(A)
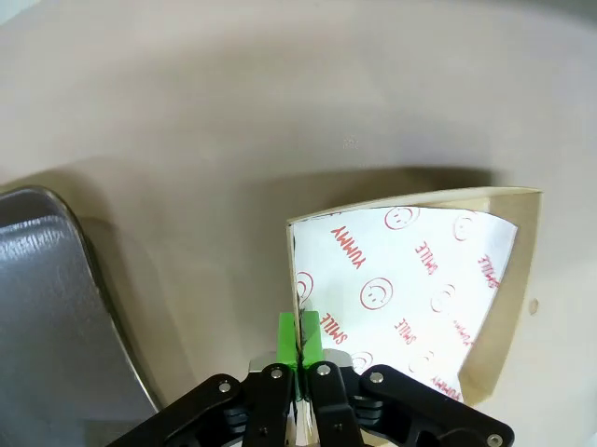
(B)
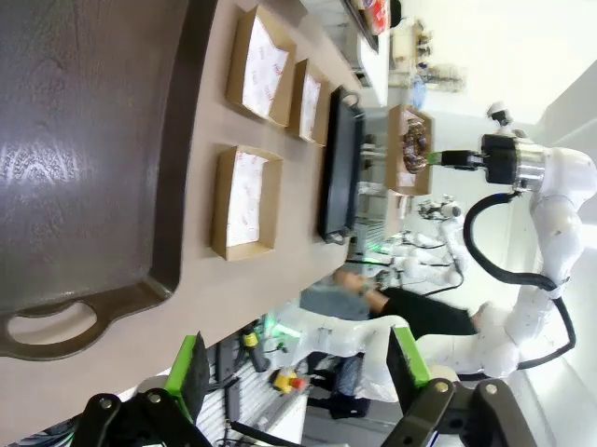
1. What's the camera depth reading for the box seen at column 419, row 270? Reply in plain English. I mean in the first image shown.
15.7 centimetres from the camera.
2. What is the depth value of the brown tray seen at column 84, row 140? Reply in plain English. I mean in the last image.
22.5 centimetres or so.
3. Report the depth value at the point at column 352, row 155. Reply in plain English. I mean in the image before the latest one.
Somewhere near 15.1 centimetres.
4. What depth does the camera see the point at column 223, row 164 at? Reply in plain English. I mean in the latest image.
Its depth is about 40.2 centimetres.
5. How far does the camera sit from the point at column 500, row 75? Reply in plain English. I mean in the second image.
369.9 centimetres, roughly.
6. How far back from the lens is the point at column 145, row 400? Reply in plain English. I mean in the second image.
Looks like 8.8 centimetres.
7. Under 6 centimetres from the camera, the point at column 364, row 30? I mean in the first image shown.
nope
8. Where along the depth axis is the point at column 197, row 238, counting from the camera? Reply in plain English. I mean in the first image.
Roughly 15.9 centimetres from the viewpoint.
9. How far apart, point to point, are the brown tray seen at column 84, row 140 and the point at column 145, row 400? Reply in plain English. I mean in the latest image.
It comes to 22.1 centimetres.
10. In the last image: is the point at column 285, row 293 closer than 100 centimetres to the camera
yep
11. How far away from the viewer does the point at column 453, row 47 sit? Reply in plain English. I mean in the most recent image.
About 392.7 centimetres.
